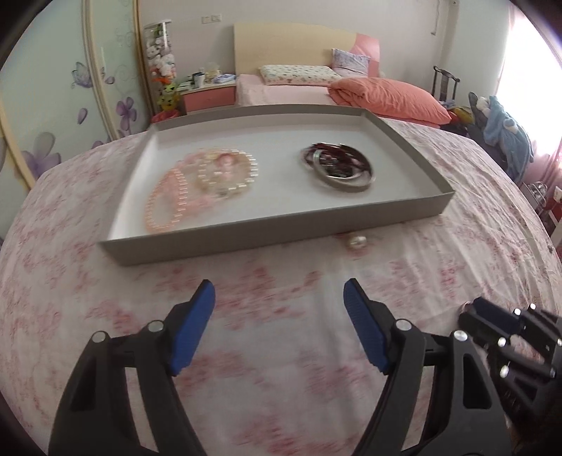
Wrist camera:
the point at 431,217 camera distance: 19 cm.
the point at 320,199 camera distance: 20 cm.
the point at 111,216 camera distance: 14 cm.
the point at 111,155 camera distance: 26 cm.
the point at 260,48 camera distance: 145 cm.
